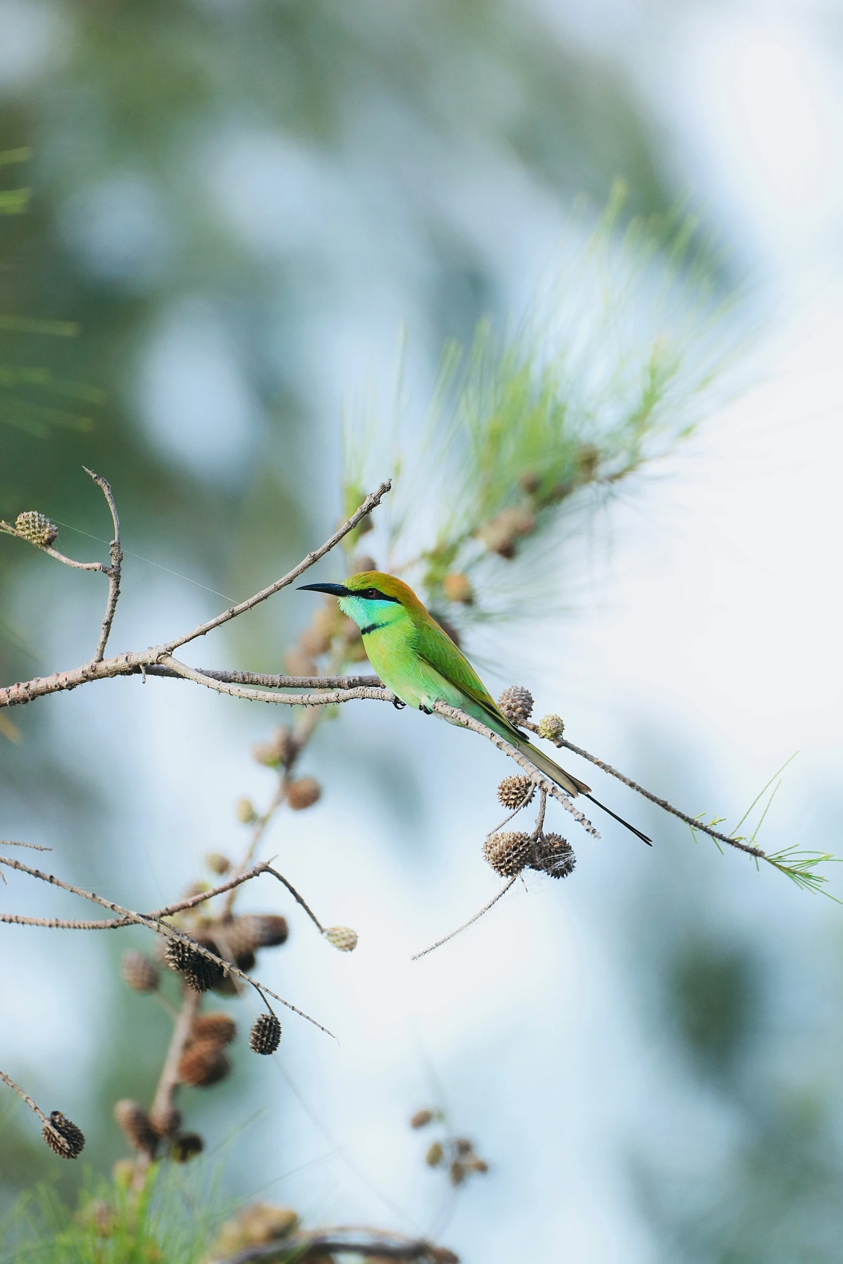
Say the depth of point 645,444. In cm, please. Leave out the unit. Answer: 85.7
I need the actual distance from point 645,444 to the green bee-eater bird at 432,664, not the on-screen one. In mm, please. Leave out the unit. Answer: 173
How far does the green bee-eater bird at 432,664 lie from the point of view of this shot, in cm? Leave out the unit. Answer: 79.7
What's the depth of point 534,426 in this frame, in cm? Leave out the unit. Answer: 83.9
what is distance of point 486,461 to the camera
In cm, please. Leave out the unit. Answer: 84.2
